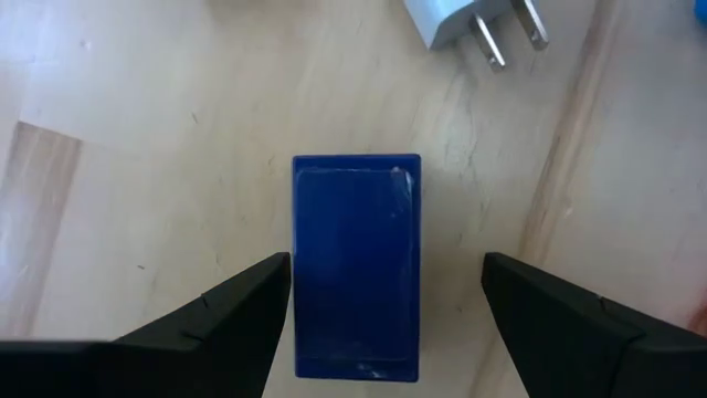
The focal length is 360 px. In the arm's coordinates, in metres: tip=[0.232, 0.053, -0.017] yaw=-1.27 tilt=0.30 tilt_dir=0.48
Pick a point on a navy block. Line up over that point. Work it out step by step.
Navy block: pixel (356, 265)
Spot straight below the gripper: (389, 264)
Error right in the picture ≈ -0.010 m
Error up in the picture ≈ 0.003 m
Picture right, in the arm's axes = (cos(yaw), sin(yaw)) = (cos(-1.27), sin(-1.27)) = (0.296, -0.955)
Picture up, in the arm's axes = (-sin(yaw), cos(yaw)) = (0.955, 0.296)
Move = error right × picture right + error up × picture up = -0.010 × (0.296, -0.955) + 0.003 × (0.955, 0.296) = (0.000, 0.010) m
Target = tip + move = (0.232, 0.053) + (0.000, 0.010) = (0.232, 0.063) m
Distance to move = √(0.000² + 0.010²) = 0.010 m
Already lined up (within 0.02 m)? 0.010 < 0.02, so yes
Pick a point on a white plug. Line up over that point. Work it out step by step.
White plug: pixel (458, 22)
Spot straight below the gripper: (389, 264)
Error right in the picture ≈ 0.017 m
Error up in the picture ≈ 0.066 m
Picture right, in the arm's axes = (cos(yaw), sin(yaw)) = (cos(-1.27), sin(-1.27)) = (0.296, -0.955)
Picture up, in the arm's axes = (-sin(yaw), cos(yaw)) = (0.955, 0.296)
Move = error right × picture right + error up × picture up = 0.017 × (0.296, -0.955) + 0.066 × (0.955, 0.296) = (0.068, 0.003) m
Target = tip + move = (0.232, 0.053) + (0.068, 0.003) = (0.300, 0.056) m
Distance to move = √(0.068² + 0.003²) = 0.068 m
Already lined up (within 0.02 m)? 0.068 ≥ 0.02, so no
